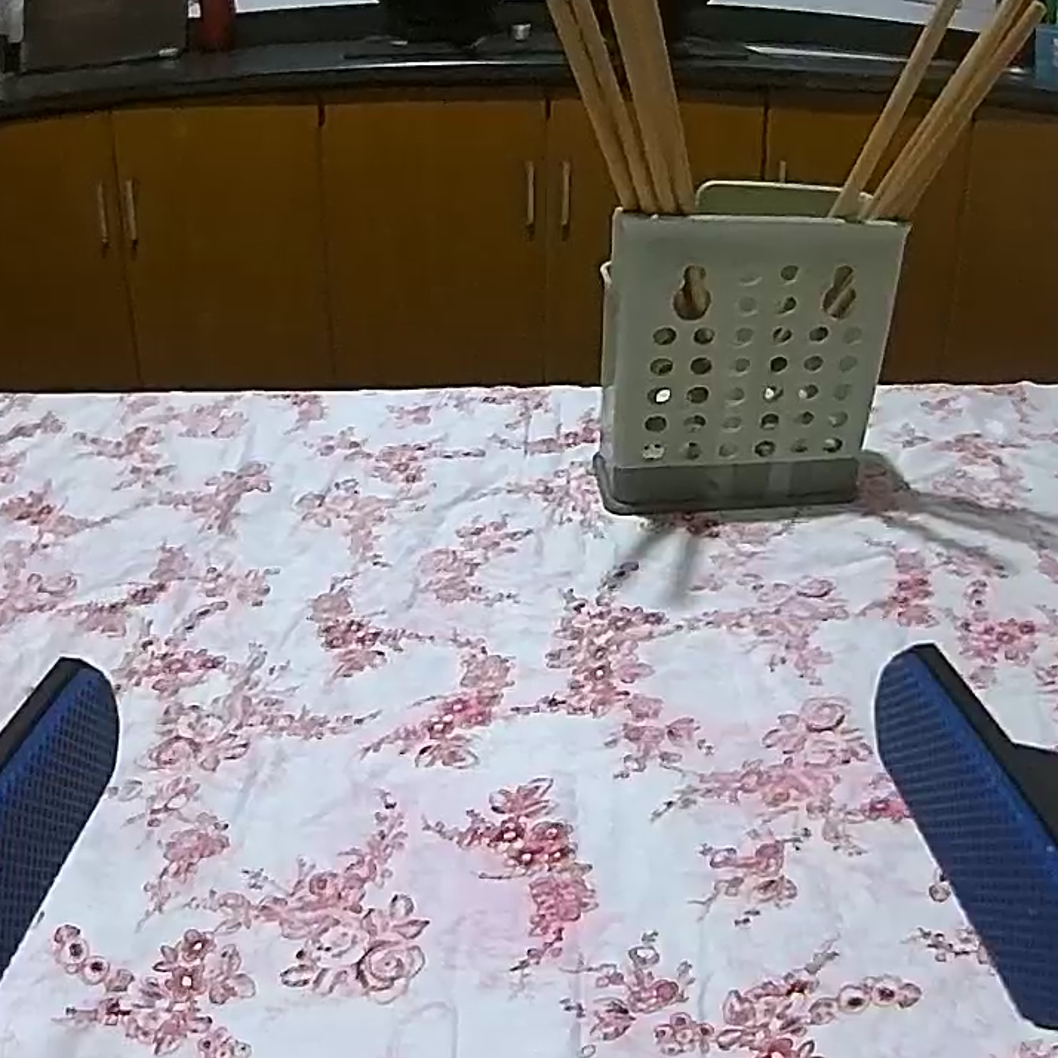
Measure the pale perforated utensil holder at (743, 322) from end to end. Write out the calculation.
Real size ≈ 15.4 cm
Opposite edges: (747, 506), (757, 183)
Apparent size = √((757 - 747)² + (506 - 183)²) = 323 px
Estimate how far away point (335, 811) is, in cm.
25.9
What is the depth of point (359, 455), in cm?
47.4
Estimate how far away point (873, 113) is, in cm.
146.0
